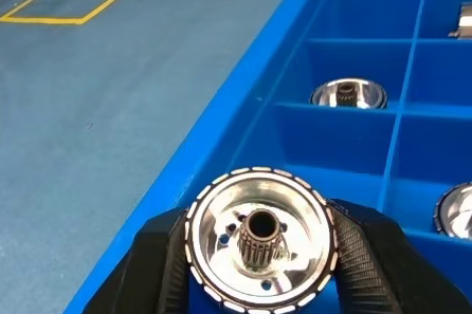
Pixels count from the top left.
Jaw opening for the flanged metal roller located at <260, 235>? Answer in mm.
35 mm

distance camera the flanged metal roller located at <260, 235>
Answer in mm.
95 mm

